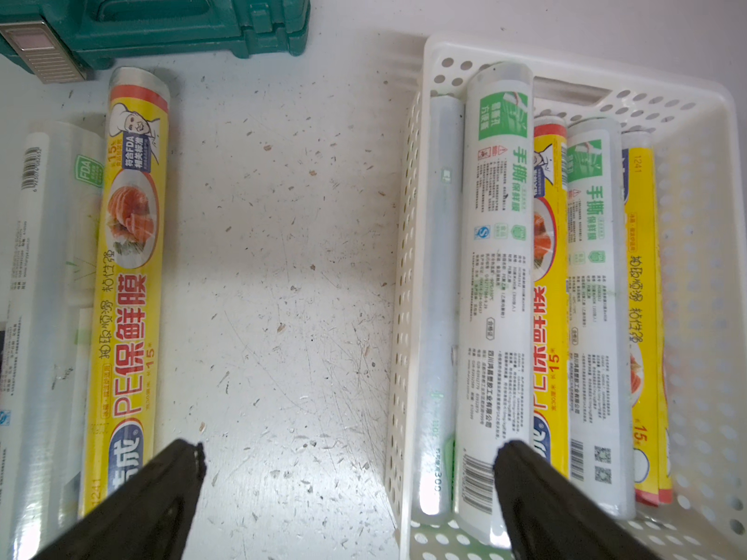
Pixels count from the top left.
Fingertips to the yellow roll, what's the distance, in centimeters? Number only.

20.5

How far are you from the teal case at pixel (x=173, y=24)? Measure from the fingertips. Use centimeters. Number only.

31.0

